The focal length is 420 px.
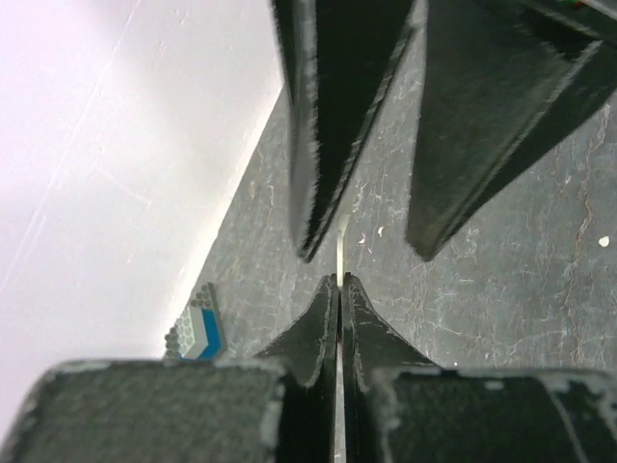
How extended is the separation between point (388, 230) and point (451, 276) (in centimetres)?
9.2

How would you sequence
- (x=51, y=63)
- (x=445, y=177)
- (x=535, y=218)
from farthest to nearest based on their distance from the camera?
1. (x=51, y=63)
2. (x=535, y=218)
3. (x=445, y=177)

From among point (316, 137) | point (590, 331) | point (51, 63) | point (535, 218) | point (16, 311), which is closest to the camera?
point (316, 137)

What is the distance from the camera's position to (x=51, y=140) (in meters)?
0.58

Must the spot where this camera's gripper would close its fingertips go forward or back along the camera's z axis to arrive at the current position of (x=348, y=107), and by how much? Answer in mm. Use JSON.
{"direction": "back", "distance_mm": 59}

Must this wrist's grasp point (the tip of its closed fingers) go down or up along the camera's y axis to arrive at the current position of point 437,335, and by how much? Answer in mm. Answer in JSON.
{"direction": "down", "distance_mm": 65}

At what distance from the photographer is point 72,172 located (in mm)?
602

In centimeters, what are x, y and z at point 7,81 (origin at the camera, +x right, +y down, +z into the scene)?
(-36.8, -18.5, 54.3)

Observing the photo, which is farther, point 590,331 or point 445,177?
point 590,331

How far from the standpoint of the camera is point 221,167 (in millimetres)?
713

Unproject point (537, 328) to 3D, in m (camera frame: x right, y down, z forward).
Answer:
(0.158, 0.067, 0.272)

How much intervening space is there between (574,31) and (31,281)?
68.6 centimetres

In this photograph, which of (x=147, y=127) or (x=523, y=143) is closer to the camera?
(x=523, y=143)

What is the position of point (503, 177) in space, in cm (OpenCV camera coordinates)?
(5.6, -1.6, 11.5)

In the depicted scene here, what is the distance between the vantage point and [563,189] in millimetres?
289

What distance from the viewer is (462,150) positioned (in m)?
0.12

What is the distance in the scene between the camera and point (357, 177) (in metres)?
0.48

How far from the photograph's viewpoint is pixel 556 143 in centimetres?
11.0

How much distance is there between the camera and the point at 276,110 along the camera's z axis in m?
0.70

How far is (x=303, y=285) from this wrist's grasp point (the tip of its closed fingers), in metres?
0.34

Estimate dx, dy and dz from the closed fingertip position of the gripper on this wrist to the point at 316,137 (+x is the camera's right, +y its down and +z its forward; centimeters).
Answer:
(-1.0, -4.1, -5.5)

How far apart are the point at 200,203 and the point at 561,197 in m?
0.56

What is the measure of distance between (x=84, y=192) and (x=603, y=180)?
62.5cm

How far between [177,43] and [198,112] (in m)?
0.10

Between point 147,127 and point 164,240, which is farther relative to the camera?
point 164,240

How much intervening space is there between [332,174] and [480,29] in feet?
0.20

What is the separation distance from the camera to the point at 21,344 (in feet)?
2.01
